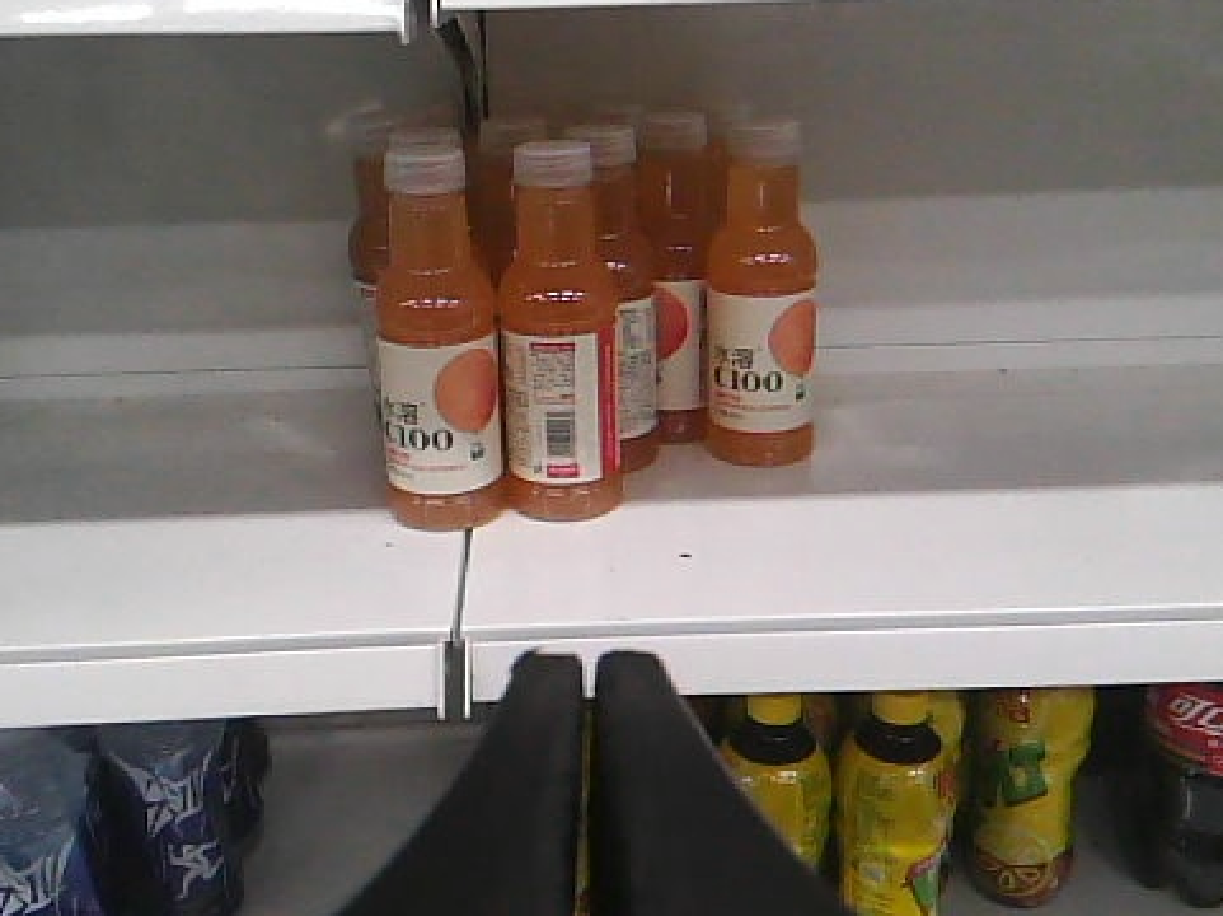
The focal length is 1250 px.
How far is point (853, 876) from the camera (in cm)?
71.3
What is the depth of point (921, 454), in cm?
75.2
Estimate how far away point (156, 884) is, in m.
0.78
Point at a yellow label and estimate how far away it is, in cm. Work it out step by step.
Position in the image: (891, 802)
Endpoints: (842, 848), (941, 856)
Size in the image = √((941 - 842)² + (856 - 848)²) = 99 px
Real size ≈ 5.3 cm
Depth = focal length × real size / size in the image = 1250 × 5.3 / 99 = 66.9 cm
